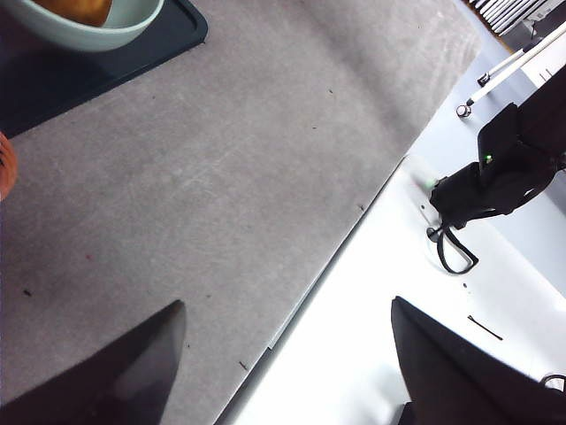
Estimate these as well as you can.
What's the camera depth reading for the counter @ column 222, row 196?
~36.7 cm

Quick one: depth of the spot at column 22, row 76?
~31.5 cm

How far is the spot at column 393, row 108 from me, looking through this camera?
~57.0 cm

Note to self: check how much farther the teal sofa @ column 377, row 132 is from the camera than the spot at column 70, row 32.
I don't see any teal sofa in this image.

